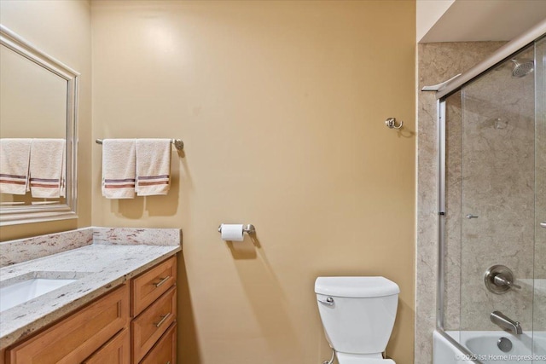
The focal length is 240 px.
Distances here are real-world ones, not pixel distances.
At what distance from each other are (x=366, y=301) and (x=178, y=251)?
43.2 inches

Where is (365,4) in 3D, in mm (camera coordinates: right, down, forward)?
(564, -1082, 1491)

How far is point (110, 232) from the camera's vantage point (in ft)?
4.92

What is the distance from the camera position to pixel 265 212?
150 cm

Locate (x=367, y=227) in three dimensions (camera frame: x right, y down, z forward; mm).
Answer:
(574, 275, 1488)

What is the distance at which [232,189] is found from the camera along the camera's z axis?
1.51 meters

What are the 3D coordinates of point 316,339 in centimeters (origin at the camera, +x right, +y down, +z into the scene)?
(27, 95, 148)

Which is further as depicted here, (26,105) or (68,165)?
(68,165)

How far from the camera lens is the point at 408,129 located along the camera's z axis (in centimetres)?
149

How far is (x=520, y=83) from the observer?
1241 mm

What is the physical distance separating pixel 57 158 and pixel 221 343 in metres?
1.40

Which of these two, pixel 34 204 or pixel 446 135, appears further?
pixel 446 135

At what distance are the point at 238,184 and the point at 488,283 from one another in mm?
1565

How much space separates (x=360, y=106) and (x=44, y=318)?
1643mm

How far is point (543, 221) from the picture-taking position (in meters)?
1.18

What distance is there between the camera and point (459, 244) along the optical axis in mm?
1447

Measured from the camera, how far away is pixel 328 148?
150cm

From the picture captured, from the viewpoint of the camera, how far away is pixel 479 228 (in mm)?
1416

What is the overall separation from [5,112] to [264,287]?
60.0 inches

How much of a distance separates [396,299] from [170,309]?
1247mm

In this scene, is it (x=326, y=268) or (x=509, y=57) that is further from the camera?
(x=326, y=268)
